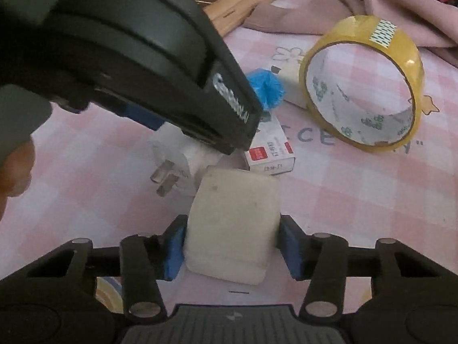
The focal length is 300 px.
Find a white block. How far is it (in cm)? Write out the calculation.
Position in the image: (234, 214)
Edge pixels: (188, 216), (276, 233)
Span in the image = sqrt((276 - 188)^2 + (233 - 216)^2) = 90 px
Physical span ≈ 4.0 cm
Depth = focal length * physical span / span in the image = 300 * 4.0 / 90 = 13.3 cm
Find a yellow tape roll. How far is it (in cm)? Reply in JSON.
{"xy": [373, 132], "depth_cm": 21.2}
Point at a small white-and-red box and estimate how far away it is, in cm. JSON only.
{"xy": [270, 154], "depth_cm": 18.8}
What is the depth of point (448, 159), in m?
0.203
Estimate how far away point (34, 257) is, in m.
0.153
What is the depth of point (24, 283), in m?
0.055
